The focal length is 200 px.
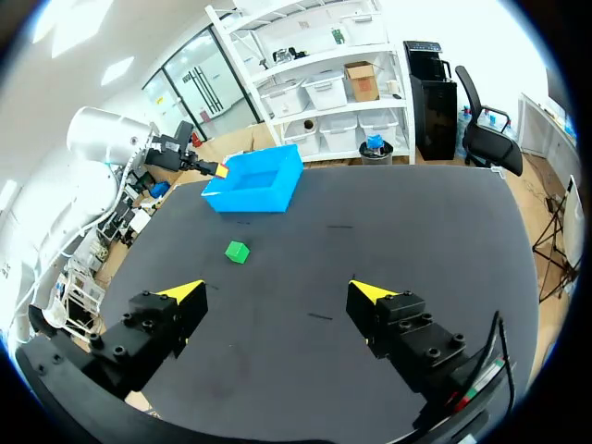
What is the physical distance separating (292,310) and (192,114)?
15.188ft

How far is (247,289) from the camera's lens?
0.322 m

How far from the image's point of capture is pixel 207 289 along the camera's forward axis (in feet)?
1.156

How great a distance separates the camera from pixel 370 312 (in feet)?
0.257

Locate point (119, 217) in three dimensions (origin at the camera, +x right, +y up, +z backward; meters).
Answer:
(-2.407, -0.026, -2.097)

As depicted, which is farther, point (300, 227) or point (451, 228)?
point (300, 227)

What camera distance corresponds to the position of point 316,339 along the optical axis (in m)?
0.226

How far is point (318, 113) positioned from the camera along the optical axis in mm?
1267

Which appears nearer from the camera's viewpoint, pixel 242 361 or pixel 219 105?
pixel 242 361

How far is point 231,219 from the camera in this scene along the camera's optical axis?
0.473m

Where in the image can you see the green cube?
(238,251)

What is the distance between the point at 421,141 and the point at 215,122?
3.832 m

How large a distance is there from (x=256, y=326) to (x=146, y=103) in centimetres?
547.1

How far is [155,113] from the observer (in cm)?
363.2

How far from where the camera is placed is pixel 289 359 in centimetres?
21.6

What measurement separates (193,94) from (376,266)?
14.668 ft

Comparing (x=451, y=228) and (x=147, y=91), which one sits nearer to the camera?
(x=451, y=228)

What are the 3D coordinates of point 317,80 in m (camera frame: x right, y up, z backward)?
(0.220, 0.913, -1.080)
